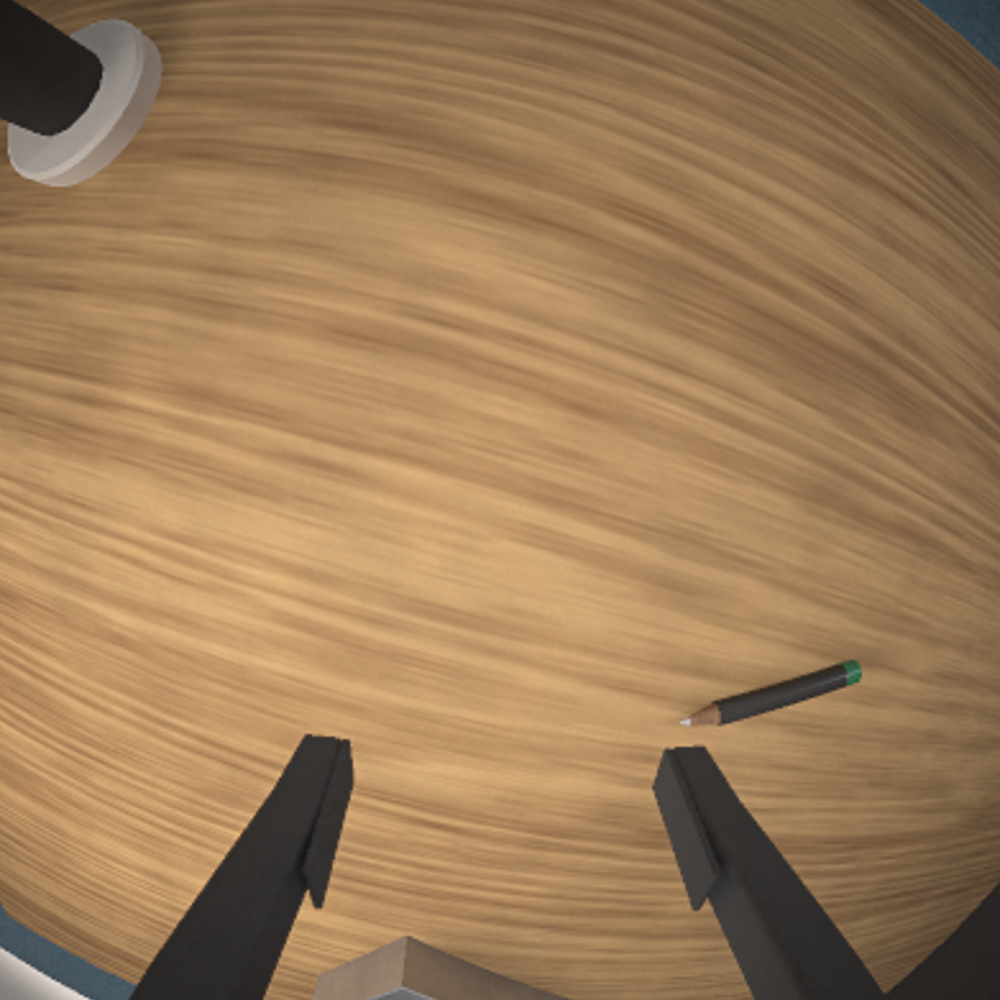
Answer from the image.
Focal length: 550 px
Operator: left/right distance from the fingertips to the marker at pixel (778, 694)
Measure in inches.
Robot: Around 5.6 inches right.
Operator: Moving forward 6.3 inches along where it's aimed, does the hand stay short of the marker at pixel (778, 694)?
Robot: No
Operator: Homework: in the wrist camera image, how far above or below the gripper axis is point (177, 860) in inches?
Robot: About 9.0 inches down.
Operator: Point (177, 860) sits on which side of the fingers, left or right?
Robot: Left, that's it.
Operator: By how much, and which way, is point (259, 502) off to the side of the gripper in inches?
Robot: 4.0 inches left, roughly.
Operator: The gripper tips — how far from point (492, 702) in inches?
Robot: Point (492, 702) is 5.6 inches away.
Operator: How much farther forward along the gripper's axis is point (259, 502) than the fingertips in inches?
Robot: Still 5.0 inches.
